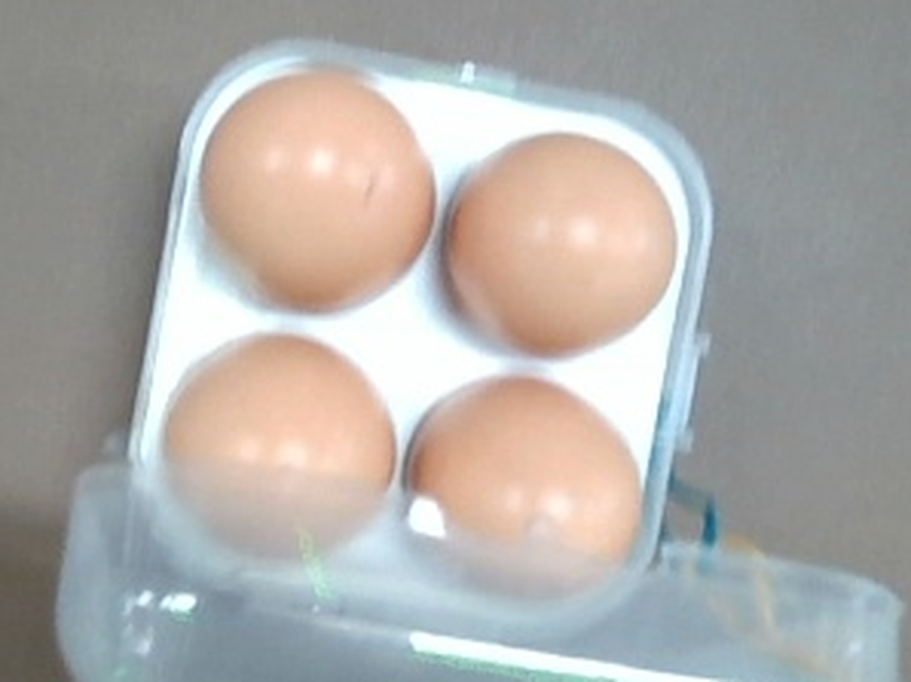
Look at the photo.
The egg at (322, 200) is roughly 1.5 in across.
